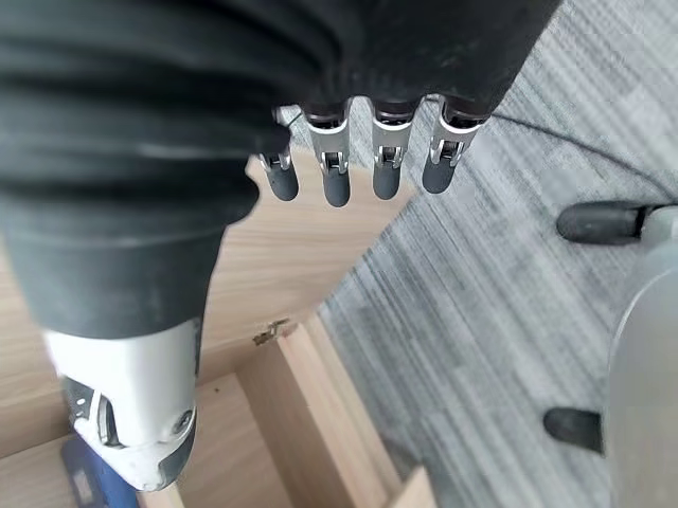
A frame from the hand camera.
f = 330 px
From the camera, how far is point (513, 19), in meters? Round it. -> 0.06 m
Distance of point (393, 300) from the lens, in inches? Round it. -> 29 in
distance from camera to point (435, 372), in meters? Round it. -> 0.69 m
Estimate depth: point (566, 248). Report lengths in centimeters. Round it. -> 54 cm
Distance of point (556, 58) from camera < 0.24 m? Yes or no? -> no
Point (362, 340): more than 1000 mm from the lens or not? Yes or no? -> no
